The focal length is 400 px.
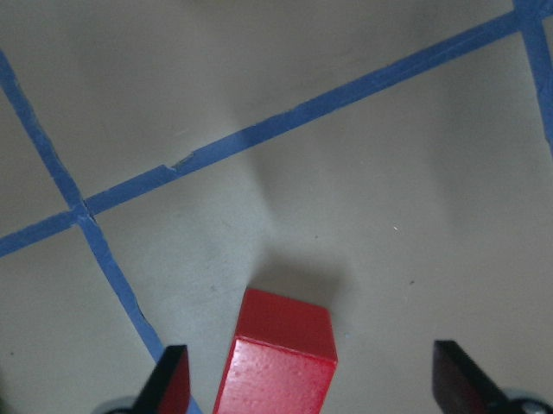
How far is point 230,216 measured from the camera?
8.59 inches

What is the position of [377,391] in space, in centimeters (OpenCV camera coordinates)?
(6.0, 11.2, 24.4)

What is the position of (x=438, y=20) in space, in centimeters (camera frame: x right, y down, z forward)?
(7.6, -8.8, 18.9)

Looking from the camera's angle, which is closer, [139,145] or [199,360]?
[139,145]

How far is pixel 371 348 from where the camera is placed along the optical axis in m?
0.24

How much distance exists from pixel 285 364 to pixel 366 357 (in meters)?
0.07

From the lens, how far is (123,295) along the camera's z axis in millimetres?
233

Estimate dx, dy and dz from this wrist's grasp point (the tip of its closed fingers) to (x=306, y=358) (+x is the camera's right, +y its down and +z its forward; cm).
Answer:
(0.1, 1.2, 2.5)

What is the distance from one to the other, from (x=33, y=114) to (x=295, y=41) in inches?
5.50

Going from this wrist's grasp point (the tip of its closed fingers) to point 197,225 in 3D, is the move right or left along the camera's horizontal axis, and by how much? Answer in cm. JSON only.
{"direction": "left", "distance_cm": 5.6}

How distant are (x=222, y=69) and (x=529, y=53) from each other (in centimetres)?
14.8

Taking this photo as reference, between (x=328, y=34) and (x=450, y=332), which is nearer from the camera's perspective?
(x=328, y=34)

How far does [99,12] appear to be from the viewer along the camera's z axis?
19.4 centimetres

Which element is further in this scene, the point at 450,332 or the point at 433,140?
the point at 450,332

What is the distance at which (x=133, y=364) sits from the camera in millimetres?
245

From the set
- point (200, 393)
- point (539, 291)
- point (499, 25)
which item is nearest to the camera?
point (499, 25)

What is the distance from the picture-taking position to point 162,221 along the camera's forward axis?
0.22 metres

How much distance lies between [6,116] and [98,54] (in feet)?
0.20

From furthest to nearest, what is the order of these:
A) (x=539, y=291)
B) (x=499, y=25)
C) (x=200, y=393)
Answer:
(x=200, y=393) → (x=539, y=291) → (x=499, y=25)

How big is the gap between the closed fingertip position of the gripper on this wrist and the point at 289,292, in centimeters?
7.0

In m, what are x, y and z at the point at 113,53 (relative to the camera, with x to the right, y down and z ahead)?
(-0.082, -0.076, 0.199)

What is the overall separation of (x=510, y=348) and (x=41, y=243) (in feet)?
0.90

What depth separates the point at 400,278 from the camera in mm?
224

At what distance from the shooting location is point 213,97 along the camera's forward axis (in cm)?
20.2

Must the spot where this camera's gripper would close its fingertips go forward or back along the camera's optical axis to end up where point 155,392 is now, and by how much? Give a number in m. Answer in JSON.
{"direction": "back", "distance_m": 0.047}

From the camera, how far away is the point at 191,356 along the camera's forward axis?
0.795 feet

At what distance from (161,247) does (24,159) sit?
8.6 centimetres
